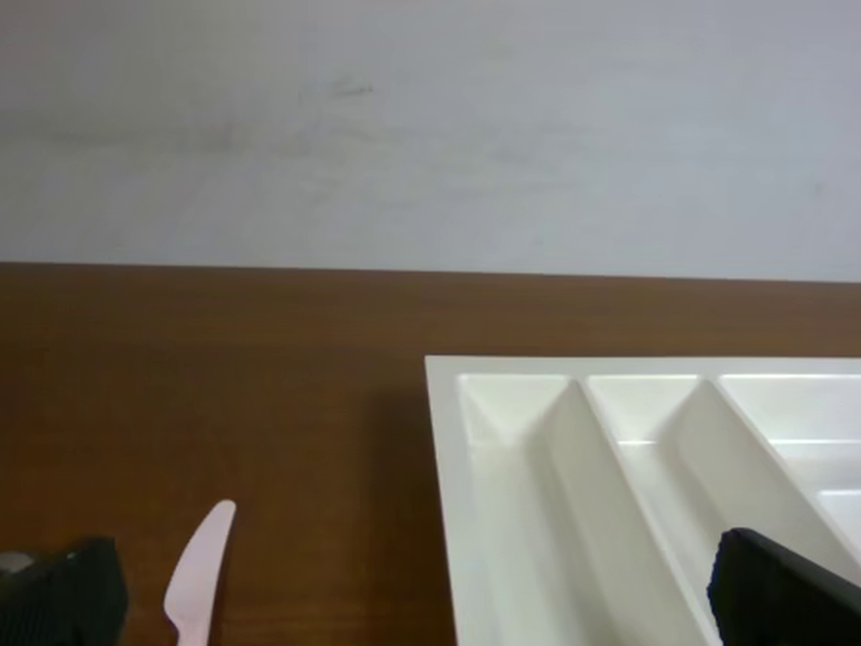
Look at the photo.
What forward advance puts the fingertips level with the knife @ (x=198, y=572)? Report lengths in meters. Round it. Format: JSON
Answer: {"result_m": 0.14}
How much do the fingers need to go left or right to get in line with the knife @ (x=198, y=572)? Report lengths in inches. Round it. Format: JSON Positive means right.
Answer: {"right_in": -4}
